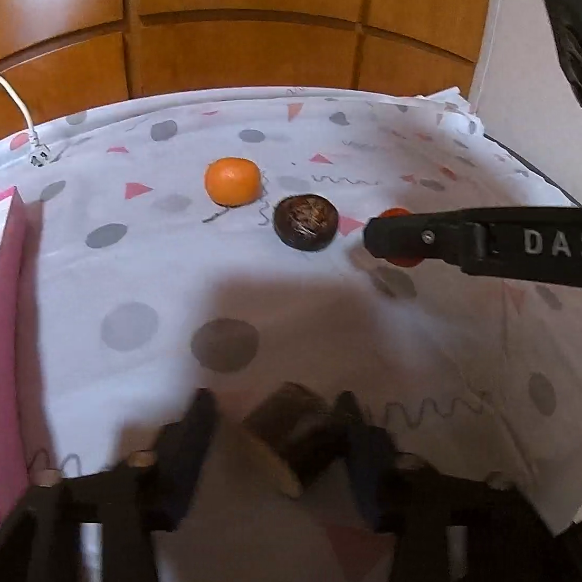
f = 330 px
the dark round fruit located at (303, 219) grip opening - 4cm
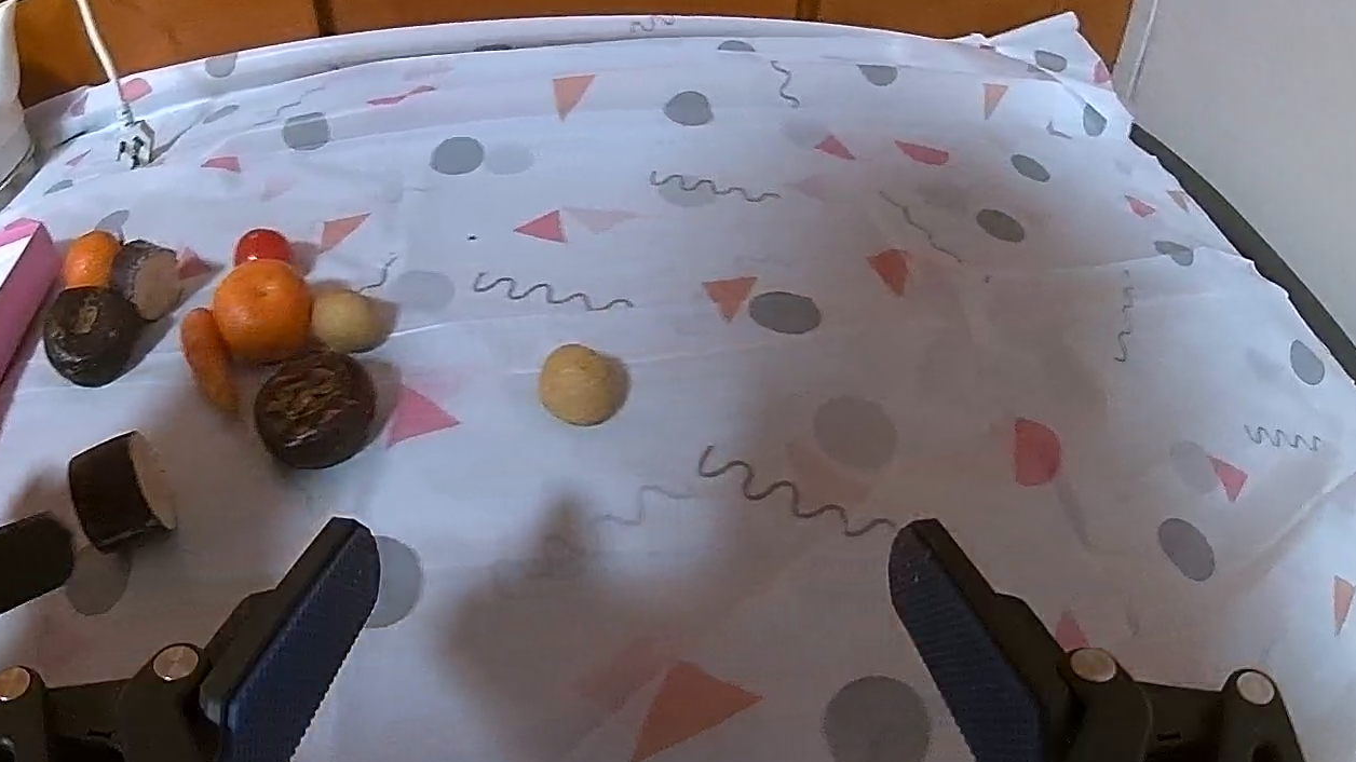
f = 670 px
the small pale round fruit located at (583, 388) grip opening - 3cm
